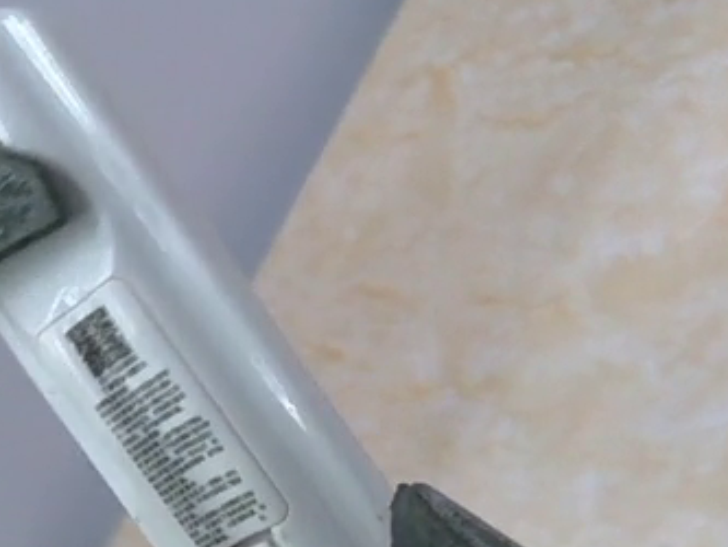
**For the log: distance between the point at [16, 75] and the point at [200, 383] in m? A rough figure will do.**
about 0.07 m

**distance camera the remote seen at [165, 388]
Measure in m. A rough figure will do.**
about 0.17 m

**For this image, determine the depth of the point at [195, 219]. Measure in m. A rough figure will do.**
about 0.18 m

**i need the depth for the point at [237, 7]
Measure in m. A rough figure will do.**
about 0.80 m

